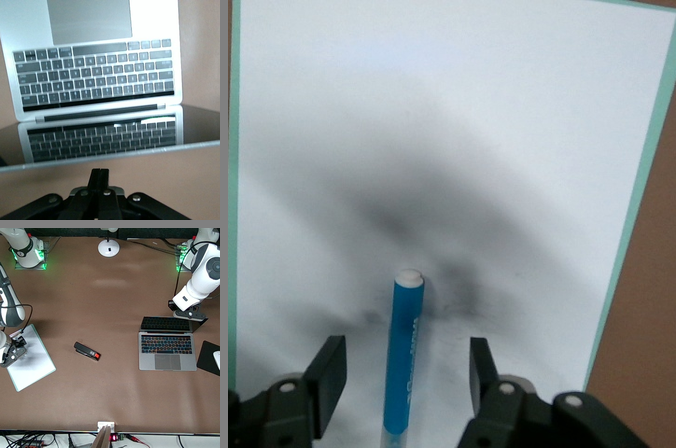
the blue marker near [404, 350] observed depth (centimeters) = 19.7
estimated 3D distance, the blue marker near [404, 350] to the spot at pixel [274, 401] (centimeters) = 9.7
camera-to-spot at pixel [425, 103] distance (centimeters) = 18.3
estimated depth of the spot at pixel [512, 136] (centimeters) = 18.8
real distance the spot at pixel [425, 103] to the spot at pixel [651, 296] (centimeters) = 16.5
